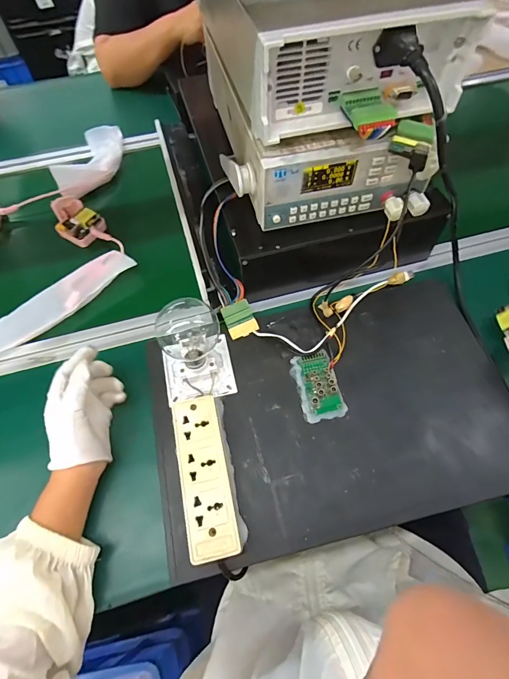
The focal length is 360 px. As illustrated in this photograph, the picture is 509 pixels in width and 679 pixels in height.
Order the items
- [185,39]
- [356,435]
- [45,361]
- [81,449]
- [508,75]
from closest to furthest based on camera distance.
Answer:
[81,449]
[356,435]
[45,361]
[185,39]
[508,75]

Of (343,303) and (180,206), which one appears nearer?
(343,303)

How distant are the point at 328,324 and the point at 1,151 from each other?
88.4 centimetres

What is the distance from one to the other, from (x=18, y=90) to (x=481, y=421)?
127.2cm

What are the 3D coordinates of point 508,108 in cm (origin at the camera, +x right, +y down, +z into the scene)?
(85.2, -77.3, 120.1)

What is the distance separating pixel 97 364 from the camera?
0.43 m

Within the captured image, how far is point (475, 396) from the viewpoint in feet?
1.49

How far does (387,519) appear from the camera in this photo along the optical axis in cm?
39.2

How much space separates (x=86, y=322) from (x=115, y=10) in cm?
78.2

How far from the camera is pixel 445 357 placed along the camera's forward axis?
1.566ft

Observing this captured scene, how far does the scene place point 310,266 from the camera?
0.59 m

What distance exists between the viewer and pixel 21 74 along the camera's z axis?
2.12 m

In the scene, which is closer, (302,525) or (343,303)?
(302,525)

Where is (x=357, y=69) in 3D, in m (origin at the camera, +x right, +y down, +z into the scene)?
(0.099, -0.259, 0.345)

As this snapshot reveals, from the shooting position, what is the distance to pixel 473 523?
1040 millimetres

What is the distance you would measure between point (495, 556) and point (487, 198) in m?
1.25

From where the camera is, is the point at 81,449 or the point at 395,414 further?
the point at 395,414

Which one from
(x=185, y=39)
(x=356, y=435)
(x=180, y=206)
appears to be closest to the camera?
(x=356, y=435)

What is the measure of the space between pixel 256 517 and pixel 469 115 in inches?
63.24

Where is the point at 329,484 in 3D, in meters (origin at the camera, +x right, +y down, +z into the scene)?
(0.086, 0.166, 0.412)

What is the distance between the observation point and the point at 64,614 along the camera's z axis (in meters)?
0.33

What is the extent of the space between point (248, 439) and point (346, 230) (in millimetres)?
297

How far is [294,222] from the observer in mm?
447
